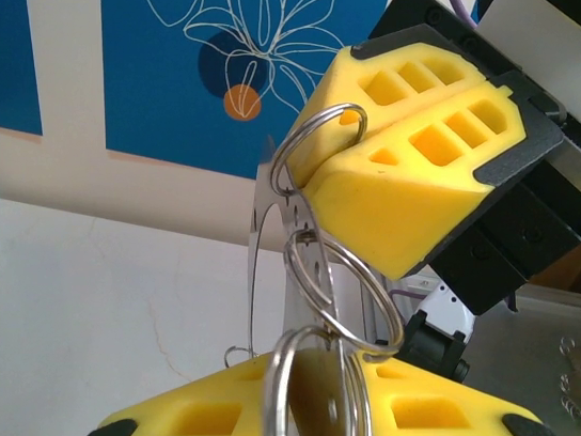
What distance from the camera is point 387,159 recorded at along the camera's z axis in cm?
8.8

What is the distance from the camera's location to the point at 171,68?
0.68m

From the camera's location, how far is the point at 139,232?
30.64 inches

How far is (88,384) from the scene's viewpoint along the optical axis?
20.12 inches

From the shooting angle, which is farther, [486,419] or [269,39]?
[269,39]

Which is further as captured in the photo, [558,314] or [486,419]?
[558,314]

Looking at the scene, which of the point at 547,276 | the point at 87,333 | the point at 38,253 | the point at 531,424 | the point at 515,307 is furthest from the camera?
the point at 547,276

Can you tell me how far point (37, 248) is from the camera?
0.70 metres

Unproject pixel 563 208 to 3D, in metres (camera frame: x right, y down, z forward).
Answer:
(0.087, -0.003, 0.129)

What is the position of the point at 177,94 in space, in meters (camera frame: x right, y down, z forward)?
(-0.185, -0.203, 0.698)

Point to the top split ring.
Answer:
[316, 145]

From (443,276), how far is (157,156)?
2.248ft

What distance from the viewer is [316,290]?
0.07 meters

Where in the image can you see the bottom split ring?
(309, 410)

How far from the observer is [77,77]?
70.0cm

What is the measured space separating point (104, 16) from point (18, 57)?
16.8cm

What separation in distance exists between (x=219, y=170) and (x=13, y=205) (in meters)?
0.38

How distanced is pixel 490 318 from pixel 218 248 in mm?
513

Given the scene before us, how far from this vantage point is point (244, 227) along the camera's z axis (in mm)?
811
